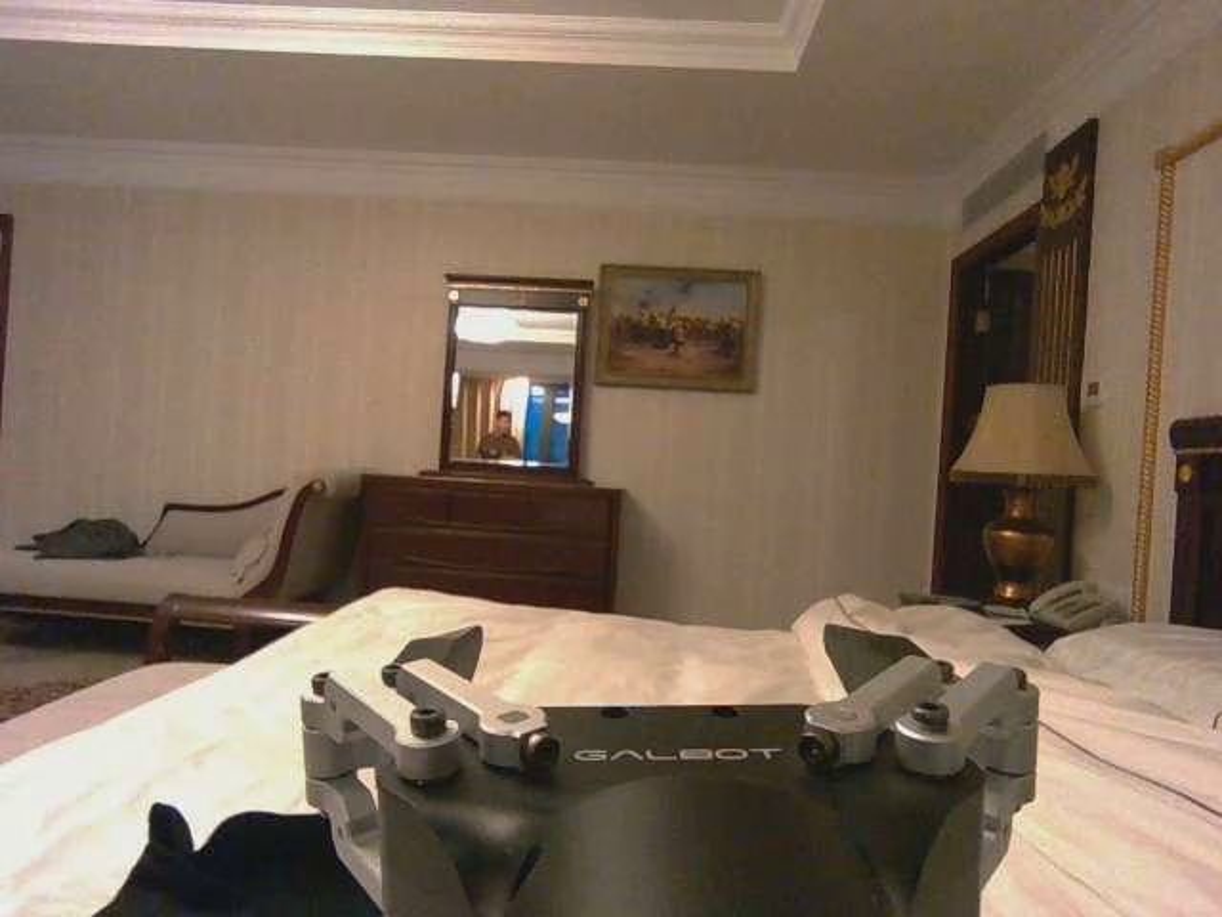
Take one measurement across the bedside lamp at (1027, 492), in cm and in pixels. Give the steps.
Physical size ≈ 56.3 cm
Edges: (990, 386), (1049, 556)
Apparent size = √((1049 - 990)² + (556 - 386)²) = 180 px
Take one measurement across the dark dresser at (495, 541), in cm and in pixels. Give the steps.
Physical size ≈ 109.7 cm
Edges: (362, 533), (615, 549)
Apparent size = √((615 - 362)² + (549 - 533)²) = 254 px
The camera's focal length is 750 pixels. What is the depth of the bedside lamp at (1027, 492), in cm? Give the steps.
Depth = focal length × physical size / apparent size = 750 × 56.3 / 180 = 234.6 cm
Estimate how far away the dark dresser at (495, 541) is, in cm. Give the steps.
Depth = focal length × physical size / apparent size = 750 × 109.7 / 254 = 323.9 cm
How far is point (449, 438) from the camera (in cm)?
365.6
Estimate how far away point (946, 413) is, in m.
3.511
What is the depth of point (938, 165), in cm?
345.8
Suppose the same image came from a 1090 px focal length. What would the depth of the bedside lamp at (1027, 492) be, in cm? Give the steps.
Depth = focal length × physical size / apparent size = 1090 × 56.3 / 180 = 340.9 cm
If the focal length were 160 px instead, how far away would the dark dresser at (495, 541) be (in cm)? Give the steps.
Depth = focal length × physical size / apparent size = 160 × 109.7 / 254 = 69.1 cm
